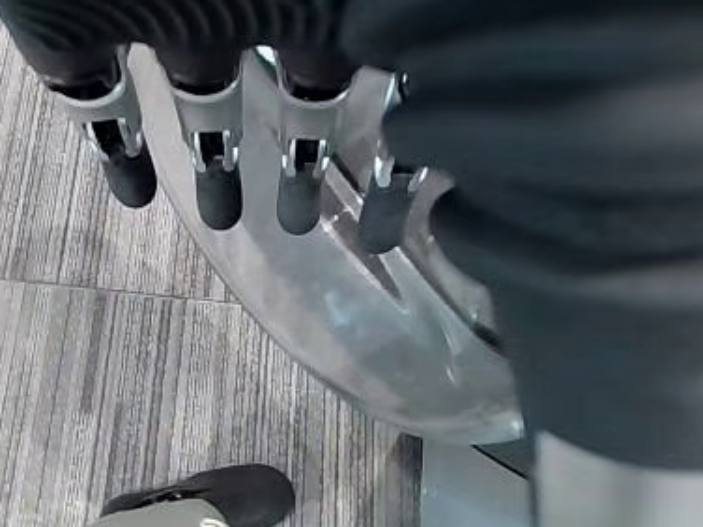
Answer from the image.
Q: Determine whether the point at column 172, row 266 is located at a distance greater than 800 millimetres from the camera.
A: no
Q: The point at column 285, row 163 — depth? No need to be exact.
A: 173 millimetres
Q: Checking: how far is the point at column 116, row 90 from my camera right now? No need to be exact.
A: 129 millimetres
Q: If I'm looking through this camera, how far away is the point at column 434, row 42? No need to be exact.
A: 64 millimetres
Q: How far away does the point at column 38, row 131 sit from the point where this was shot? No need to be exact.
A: 569 millimetres
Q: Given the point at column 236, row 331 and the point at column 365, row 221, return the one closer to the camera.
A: the point at column 365, row 221
